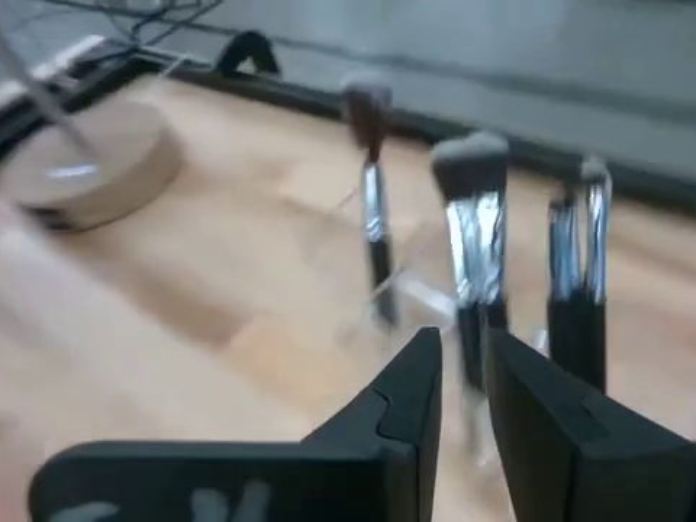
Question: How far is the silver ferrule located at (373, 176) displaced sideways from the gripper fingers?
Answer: left 33 mm

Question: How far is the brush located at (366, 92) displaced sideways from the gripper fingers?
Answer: left 34 mm

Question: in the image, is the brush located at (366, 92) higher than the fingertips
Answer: yes

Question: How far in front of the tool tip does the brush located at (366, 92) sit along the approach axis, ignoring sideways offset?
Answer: 134 mm

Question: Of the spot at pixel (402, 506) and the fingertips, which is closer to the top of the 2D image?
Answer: the fingertips

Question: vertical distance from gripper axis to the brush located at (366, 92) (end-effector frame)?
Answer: up 54 mm

